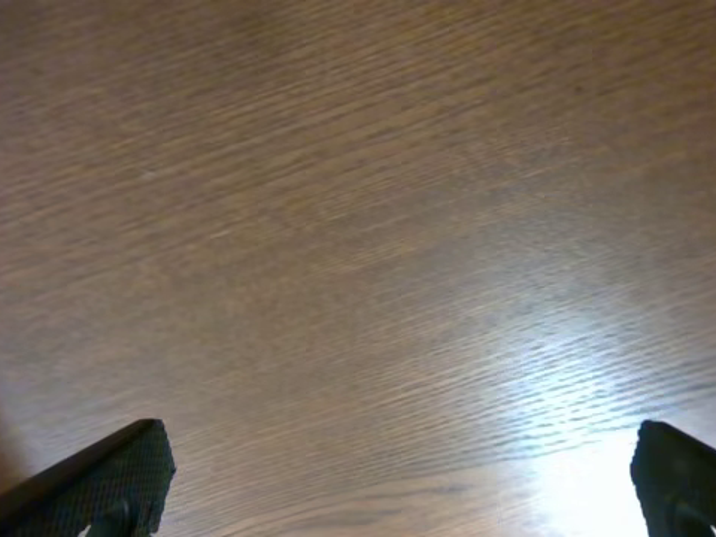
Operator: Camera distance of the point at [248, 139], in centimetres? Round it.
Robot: 20 centimetres
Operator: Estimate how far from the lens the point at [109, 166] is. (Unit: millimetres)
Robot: 204 millimetres
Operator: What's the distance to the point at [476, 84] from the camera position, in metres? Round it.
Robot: 0.19 metres
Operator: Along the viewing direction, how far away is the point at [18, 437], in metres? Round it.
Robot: 0.24 metres
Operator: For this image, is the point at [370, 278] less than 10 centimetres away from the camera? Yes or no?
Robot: no
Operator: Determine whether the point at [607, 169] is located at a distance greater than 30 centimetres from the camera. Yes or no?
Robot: no
